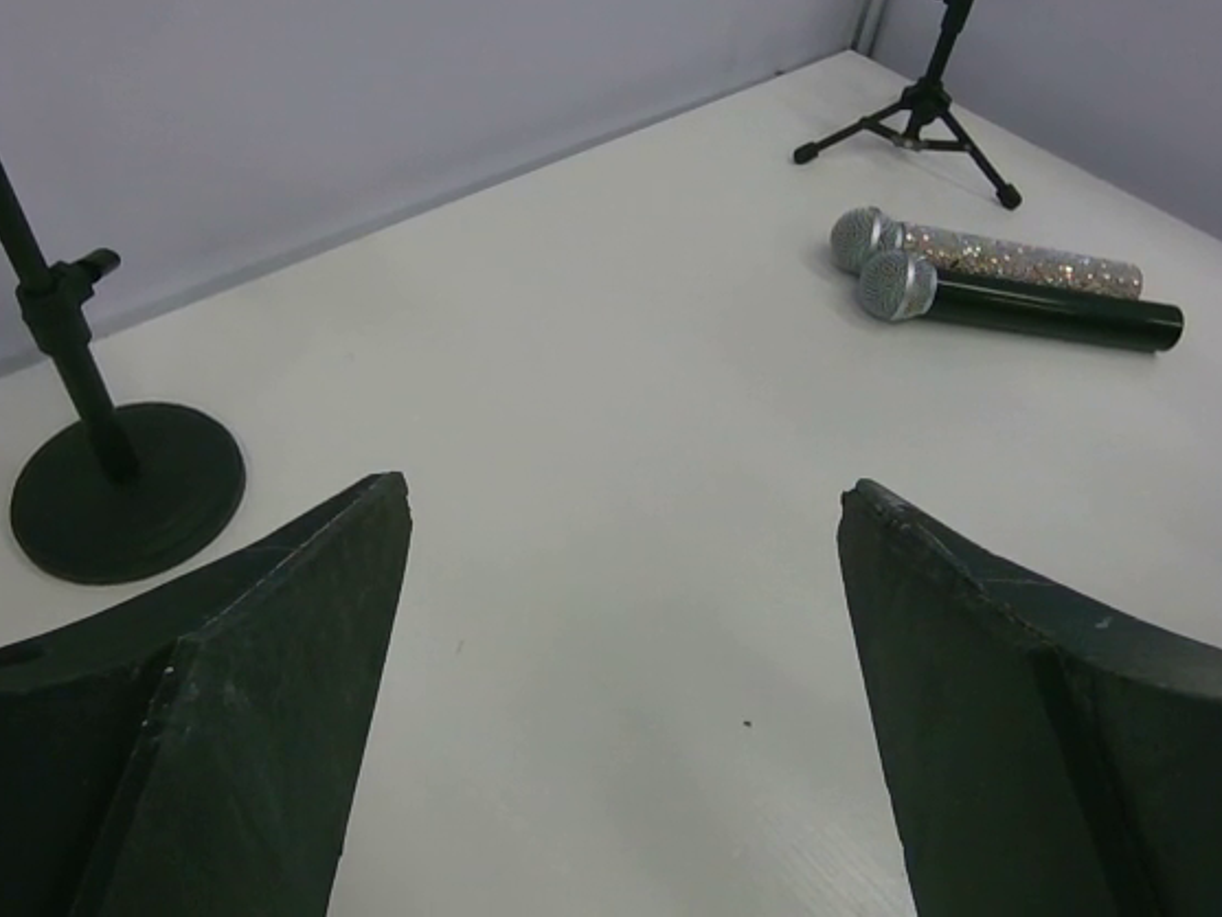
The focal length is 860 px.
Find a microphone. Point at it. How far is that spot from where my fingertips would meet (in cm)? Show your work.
Where the fingertips would meet: at (617, 502), depth ≈ 14.9 cm
Microphone: at (900, 286), depth ≈ 59.0 cm
Ahead = object depth − fingertip depth = 59.0 − 14.9 = 44.1 cm
Right of the fingertips ≈ 19.8 cm
Down from the fingertips ≈ -9.2 cm
Total distance = √(ahead² + right² + down²) = √(44.1² + 19.8² + (-9.2)²) = 49.2 cm
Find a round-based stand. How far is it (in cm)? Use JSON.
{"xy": [91, 531], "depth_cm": 43.1}
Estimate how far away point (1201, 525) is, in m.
0.520
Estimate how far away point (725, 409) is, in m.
0.552
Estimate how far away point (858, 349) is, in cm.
60.3
